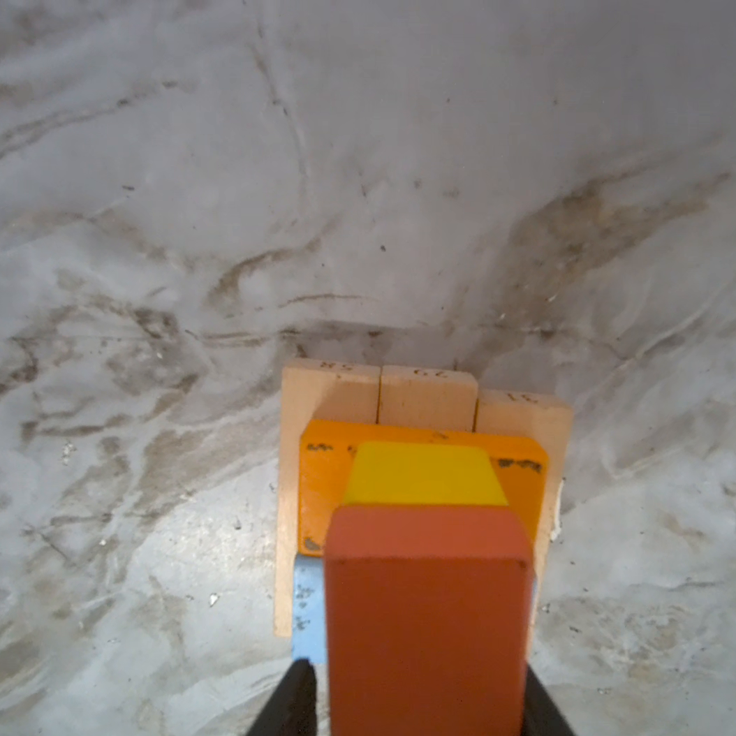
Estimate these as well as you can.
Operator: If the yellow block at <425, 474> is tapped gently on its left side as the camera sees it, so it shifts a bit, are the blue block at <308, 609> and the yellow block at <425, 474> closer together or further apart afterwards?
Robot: further apart
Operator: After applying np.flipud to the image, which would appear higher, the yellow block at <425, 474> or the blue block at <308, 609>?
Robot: the blue block
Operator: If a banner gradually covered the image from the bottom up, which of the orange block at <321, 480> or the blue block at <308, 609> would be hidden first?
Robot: the blue block
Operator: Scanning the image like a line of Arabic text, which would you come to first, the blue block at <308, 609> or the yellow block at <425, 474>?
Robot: the yellow block
